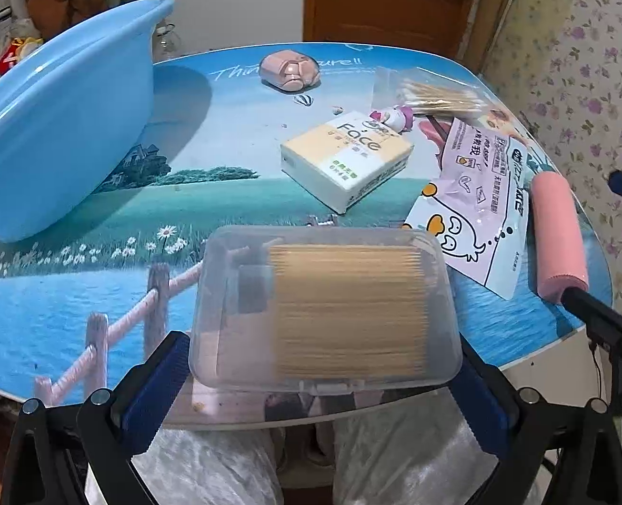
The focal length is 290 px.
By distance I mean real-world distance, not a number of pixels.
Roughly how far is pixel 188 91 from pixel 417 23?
1492 mm

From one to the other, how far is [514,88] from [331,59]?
50.48 inches

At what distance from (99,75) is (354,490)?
276mm

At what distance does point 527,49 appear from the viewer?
0.77m

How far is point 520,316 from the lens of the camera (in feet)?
0.38

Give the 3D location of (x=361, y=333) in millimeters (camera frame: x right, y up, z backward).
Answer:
(16, -25, -89)

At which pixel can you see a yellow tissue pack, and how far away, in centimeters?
(346, 160), 13.0 centimeters

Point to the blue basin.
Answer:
(44,126)

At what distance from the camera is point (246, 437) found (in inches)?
6.50

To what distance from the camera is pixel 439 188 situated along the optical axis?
14.3cm

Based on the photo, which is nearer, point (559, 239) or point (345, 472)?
point (559, 239)

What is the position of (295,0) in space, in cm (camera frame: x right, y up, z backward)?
(-7.6, 116.9, -98.7)

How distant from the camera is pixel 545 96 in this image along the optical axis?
77.5cm

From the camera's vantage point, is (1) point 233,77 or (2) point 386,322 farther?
(1) point 233,77

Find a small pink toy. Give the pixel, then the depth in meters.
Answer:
[289,72], 0.185 meters

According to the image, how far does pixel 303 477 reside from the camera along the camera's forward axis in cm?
46.2

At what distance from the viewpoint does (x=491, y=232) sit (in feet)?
0.43

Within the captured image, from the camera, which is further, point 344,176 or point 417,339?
point 344,176

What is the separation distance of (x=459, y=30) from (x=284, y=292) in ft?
5.69

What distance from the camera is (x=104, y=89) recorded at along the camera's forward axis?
0.334 feet
